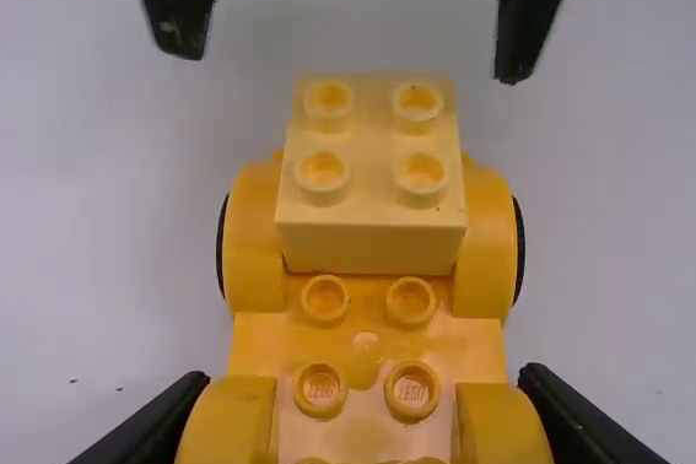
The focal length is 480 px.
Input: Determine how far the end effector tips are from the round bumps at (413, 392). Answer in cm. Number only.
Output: 1.4
